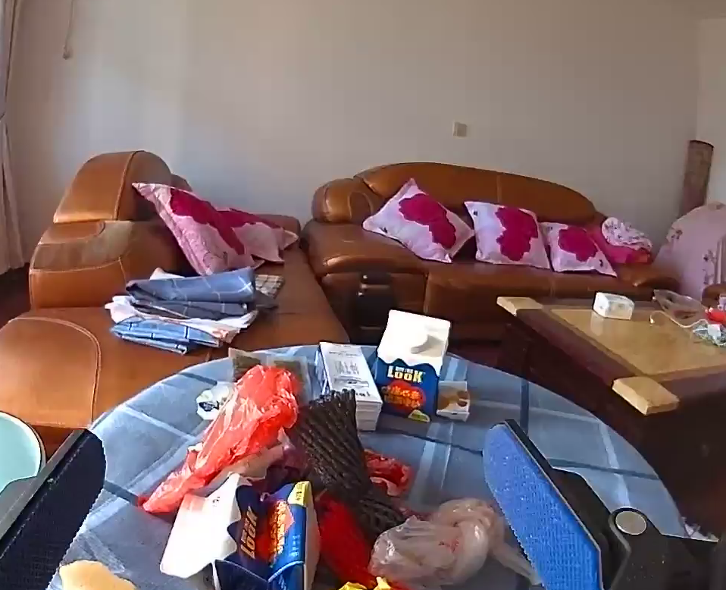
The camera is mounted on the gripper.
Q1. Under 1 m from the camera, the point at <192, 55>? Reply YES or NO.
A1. NO.

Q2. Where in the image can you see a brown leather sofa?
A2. <462, 284>

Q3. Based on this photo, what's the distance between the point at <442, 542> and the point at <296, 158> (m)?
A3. Approximately 2.64 m.

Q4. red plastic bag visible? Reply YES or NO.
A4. YES.

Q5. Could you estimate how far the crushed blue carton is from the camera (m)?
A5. Approximately 0.25 m.

